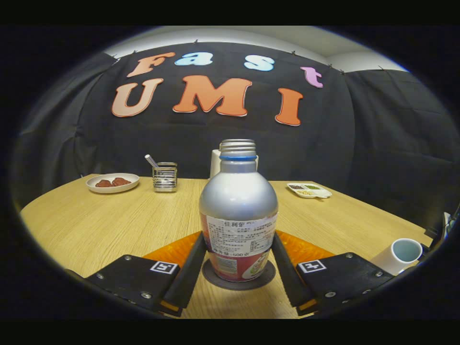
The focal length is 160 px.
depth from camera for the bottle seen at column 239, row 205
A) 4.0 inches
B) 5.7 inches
A

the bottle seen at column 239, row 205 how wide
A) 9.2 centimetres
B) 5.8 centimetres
B

